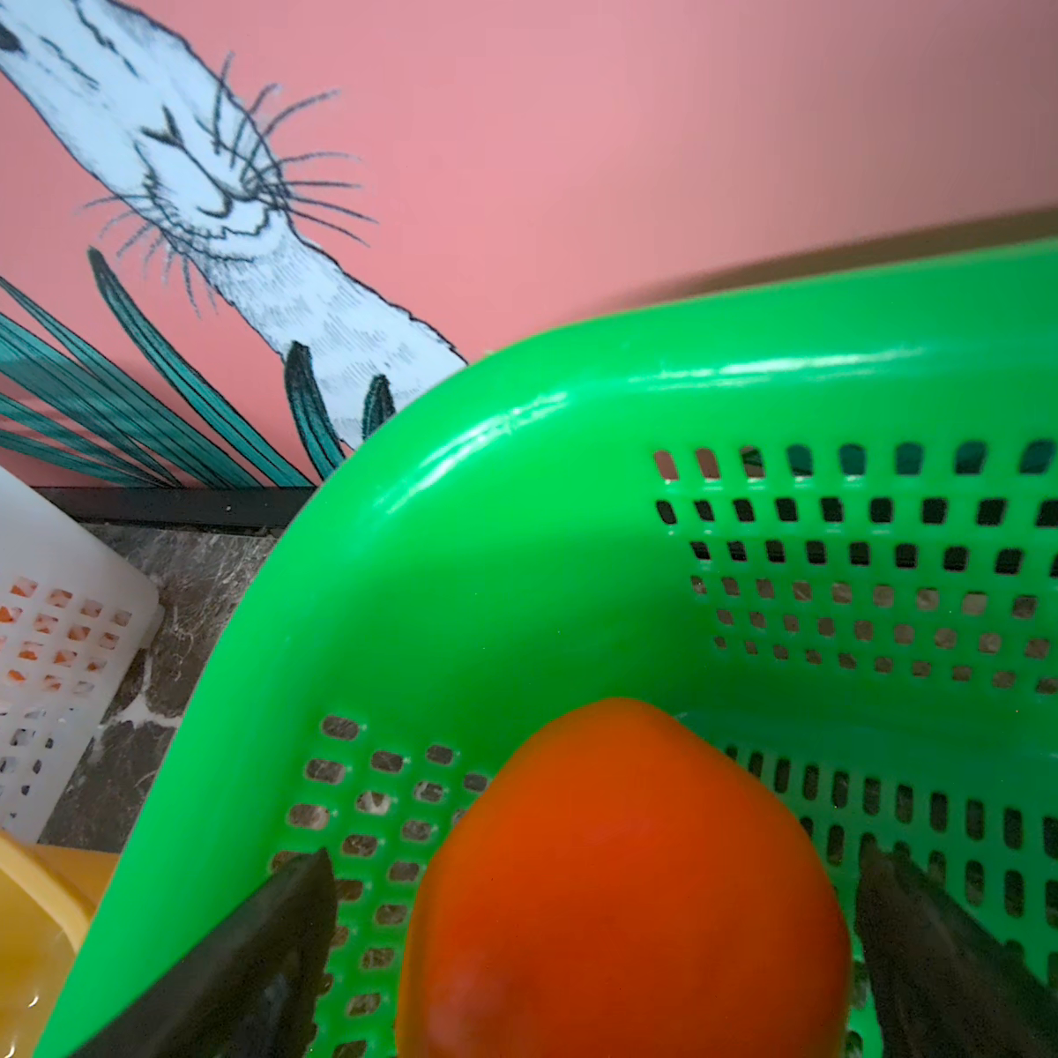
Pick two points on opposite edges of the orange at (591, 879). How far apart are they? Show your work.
Real size ≈ 6.2 cm
Edges: (424, 879), (828, 879)
Size in pixels = 828 - 424 = 404 px
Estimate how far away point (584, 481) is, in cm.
10.8
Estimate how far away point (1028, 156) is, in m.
0.103
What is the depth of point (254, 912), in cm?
7.7
